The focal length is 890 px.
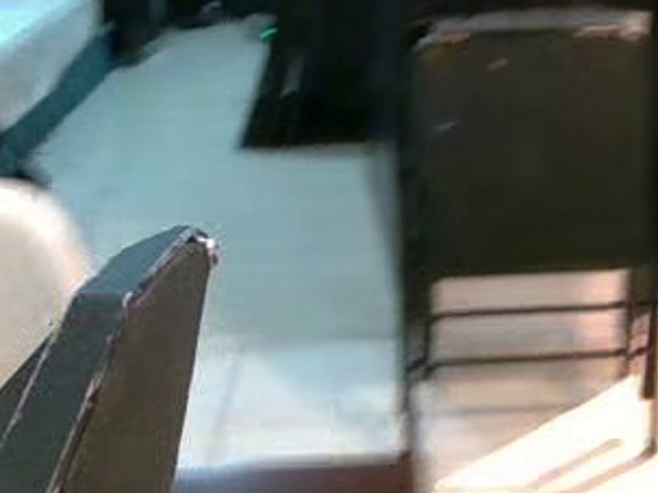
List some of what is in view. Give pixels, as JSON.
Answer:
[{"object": "folding chair", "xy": [541, 100]}]

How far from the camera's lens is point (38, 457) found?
0.075 metres

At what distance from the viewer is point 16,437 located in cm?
7.8

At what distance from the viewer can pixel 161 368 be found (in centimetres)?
9.6

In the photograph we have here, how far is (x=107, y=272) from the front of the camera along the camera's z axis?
102 mm

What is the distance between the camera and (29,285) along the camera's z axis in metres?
0.527
